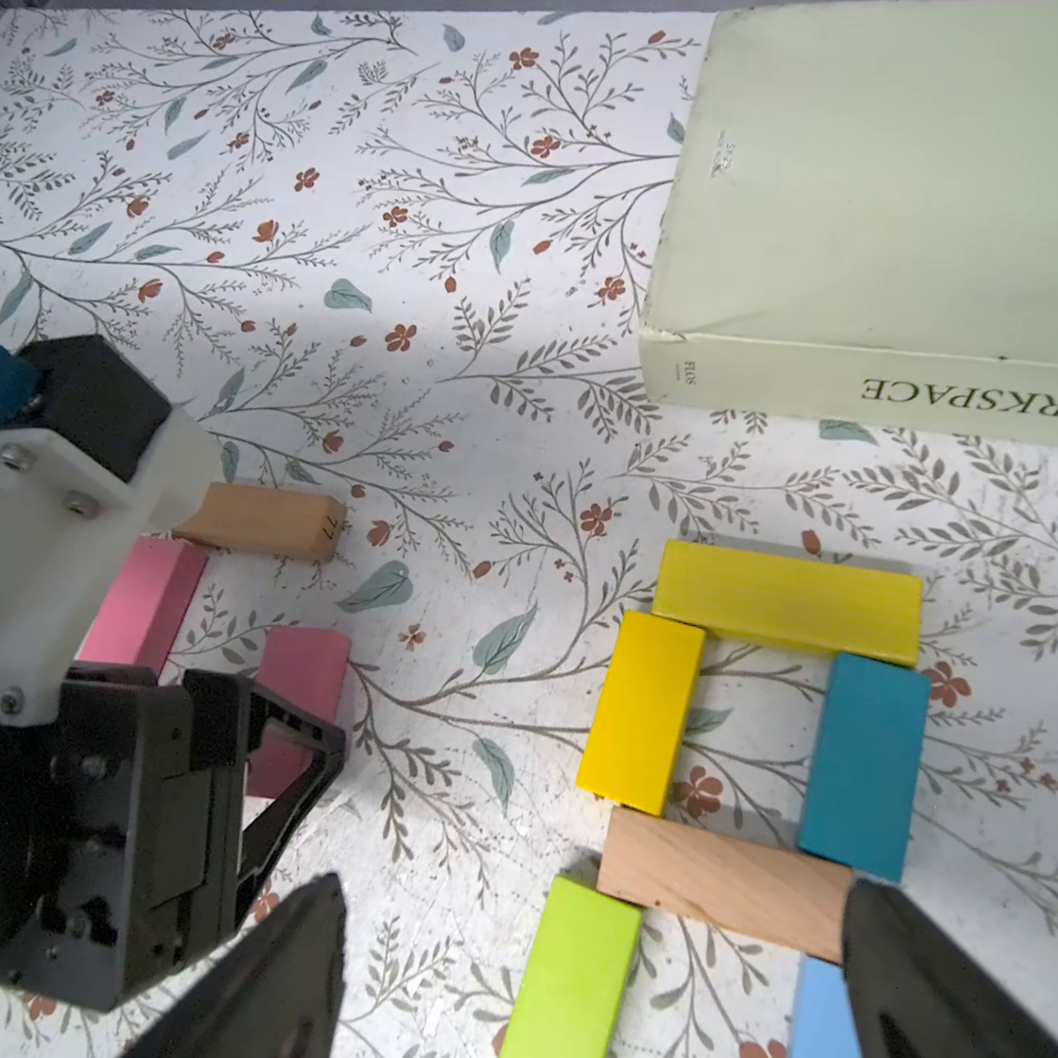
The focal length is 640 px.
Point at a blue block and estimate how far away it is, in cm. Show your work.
Location: (871, 730)
Opposite edges: (814, 757), (917, 776)
Span in the image = √((917 − 814)² + (776 − 757)²) = 105 px
Real span ≈ 3.1 cm
Depth = focal length × real span / span in the image = 640 × 3.1 / 105 = 18.9 cm
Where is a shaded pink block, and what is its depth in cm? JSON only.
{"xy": [303, 655], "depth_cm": 24.8}
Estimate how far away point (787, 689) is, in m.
0.227
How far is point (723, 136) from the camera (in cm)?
27.2
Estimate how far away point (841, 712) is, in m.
0.207
